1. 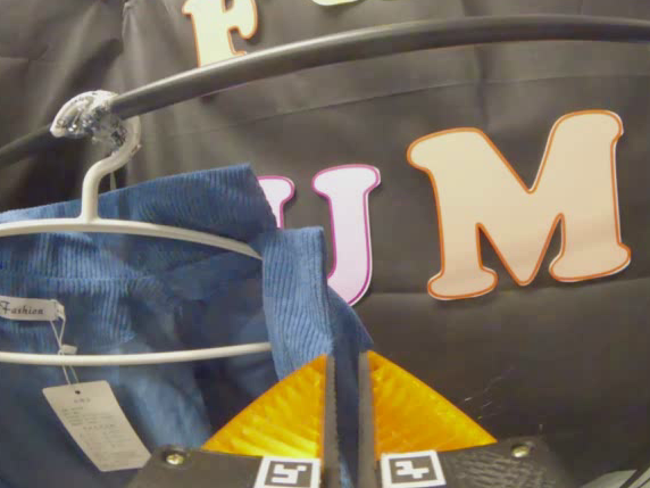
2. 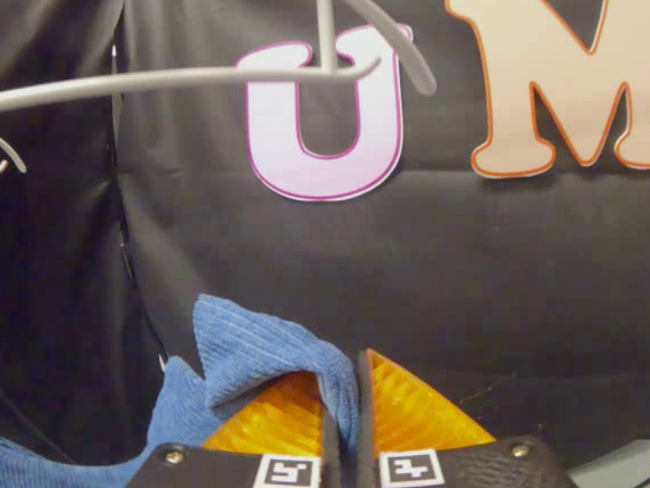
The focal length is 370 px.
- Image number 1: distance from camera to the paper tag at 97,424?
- 0.154m
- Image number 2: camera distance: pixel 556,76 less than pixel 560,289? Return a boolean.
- true
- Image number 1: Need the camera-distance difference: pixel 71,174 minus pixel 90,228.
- 0.562m
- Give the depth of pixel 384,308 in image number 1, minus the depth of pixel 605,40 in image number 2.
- 0.343m
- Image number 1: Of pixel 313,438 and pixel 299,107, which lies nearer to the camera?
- pixel 313,438
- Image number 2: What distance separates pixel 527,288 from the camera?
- 0.461m
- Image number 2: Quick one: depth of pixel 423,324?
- 0.549m
